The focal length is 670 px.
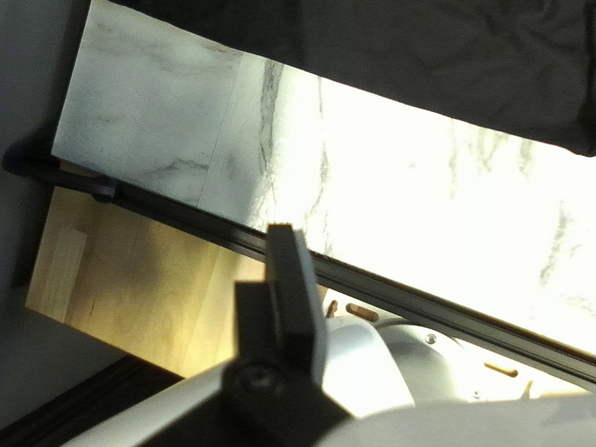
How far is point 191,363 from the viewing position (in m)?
0.626

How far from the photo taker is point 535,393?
0.562 meters

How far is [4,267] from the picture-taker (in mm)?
661

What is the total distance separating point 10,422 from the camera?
792mm

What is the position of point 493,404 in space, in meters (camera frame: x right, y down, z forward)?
(0.022, 0.021, 0.080)

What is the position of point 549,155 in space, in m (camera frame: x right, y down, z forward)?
(0.191, -0.052, 0.546)

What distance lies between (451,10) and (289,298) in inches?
19.04

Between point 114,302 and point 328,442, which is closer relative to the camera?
point 328,442

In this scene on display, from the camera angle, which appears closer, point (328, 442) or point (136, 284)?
point (328, 442)

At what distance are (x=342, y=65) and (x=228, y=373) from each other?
0.493 metres

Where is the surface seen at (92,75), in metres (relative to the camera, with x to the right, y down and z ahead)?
(-0.192, -0.139, 0.611)

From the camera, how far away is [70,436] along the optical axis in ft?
2.820

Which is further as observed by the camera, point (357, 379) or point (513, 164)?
point (513, 164)

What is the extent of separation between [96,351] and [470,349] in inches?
23.56

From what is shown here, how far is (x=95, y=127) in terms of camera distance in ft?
2.017

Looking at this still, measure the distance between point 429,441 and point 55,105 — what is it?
61.6cm

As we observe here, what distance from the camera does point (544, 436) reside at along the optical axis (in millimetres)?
75

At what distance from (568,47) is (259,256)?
28.6 centimetres

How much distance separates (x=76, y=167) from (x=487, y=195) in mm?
367

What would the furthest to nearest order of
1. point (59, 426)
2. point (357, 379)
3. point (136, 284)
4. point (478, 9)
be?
point (59, 426) > point (136, 284) > point (478, 9) > point (357, 379)

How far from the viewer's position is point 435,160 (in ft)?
1.844

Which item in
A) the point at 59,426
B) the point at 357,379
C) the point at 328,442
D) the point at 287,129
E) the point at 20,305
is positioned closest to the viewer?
the point at 328,442

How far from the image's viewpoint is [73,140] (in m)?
0.621
